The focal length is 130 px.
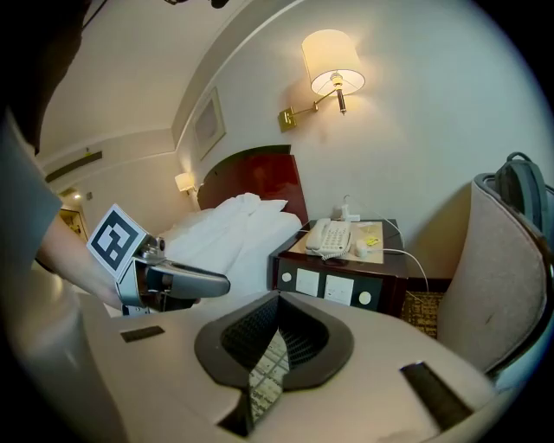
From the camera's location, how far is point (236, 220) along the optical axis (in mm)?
631

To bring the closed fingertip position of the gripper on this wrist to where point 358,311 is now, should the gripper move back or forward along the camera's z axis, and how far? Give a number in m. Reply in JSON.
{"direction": "back", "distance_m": 0.044}

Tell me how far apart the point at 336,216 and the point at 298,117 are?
658 millimetres

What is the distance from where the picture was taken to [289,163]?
0.81 m

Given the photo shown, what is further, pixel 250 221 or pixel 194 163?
pixel 194 163

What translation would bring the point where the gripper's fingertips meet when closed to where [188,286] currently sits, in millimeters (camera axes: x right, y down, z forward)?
(-108, 28, 34)

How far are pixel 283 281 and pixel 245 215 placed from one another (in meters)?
0.39

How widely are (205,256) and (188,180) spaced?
7.103 ft

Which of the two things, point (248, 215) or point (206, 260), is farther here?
point (248, 215)

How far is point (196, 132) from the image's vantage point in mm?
1418

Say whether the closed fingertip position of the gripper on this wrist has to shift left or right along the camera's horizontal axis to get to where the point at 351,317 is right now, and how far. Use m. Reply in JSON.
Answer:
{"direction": "right", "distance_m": 0.048}

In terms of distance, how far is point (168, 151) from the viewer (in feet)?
6.91

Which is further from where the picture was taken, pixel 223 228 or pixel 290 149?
pixel 290 149

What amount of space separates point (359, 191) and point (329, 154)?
26.5cm

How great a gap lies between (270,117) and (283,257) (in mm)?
910

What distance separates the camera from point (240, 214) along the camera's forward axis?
2.241 feet

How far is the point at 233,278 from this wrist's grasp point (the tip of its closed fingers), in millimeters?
425

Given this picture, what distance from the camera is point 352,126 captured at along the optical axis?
51.7cm

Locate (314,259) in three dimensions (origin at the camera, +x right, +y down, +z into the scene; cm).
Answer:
(13.5, 12.7, 45.6)

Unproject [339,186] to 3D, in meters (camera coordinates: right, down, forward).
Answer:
(0.353, -0.214, 0.686)

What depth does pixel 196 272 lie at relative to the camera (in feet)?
0.50

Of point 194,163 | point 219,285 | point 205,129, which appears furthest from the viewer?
point 194,163

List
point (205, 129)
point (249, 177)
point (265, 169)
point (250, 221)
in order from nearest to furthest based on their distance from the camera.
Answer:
1. point (250, 221)
2. point (265, 169)
3. point (249, 177)
4. point (205, 129)

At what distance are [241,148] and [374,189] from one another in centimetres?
105.7

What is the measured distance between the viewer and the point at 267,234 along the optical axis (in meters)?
0.65

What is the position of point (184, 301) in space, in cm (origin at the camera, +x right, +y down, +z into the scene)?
(-13.9, 11.7, 15.5)

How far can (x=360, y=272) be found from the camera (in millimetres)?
330
